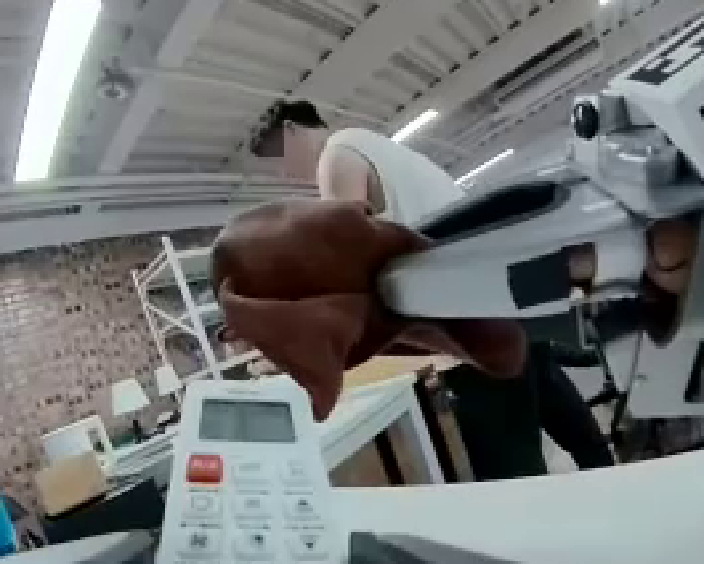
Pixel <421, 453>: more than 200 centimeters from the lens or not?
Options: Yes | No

No

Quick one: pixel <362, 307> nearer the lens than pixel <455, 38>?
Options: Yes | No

Yes

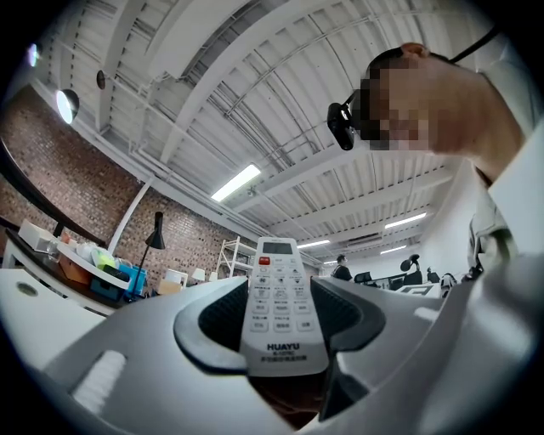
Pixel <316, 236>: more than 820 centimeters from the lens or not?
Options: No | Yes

No

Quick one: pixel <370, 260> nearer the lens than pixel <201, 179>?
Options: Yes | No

No

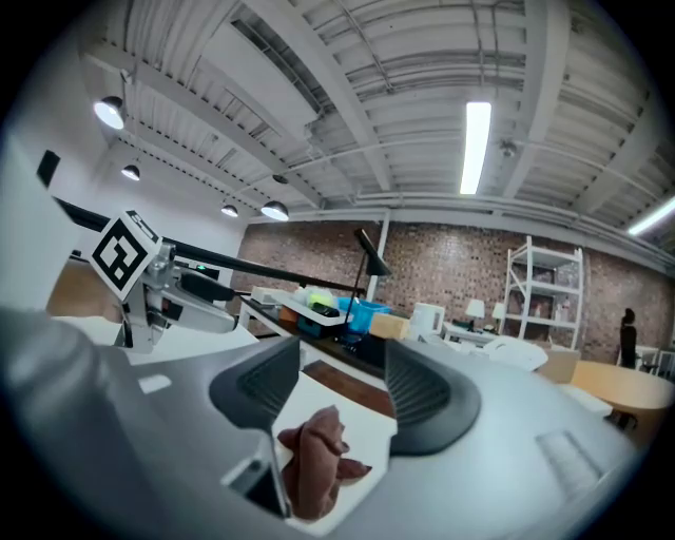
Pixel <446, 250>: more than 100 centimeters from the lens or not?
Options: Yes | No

Yes

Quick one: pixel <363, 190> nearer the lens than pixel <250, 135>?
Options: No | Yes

No

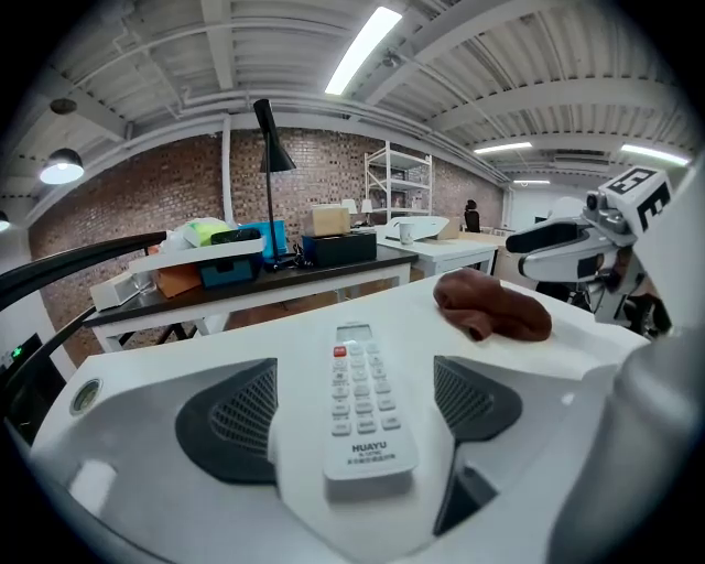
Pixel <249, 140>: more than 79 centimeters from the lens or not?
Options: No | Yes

Yes

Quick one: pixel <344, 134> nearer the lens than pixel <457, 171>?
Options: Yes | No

Yes

